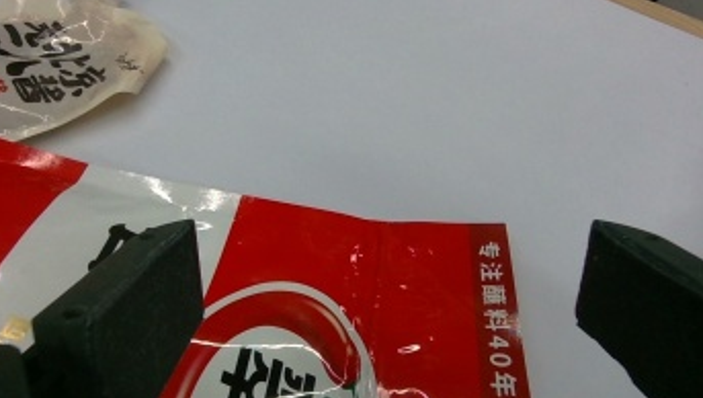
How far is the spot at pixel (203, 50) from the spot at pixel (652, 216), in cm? About 22.8 centimetres.
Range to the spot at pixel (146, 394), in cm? About 7.2 centimetres.
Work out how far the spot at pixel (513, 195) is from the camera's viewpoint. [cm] About 19.4 centimetres.
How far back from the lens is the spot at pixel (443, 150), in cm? About 20.6 centimetres.
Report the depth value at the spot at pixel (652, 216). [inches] About 7.8 inches.
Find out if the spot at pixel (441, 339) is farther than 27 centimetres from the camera No.
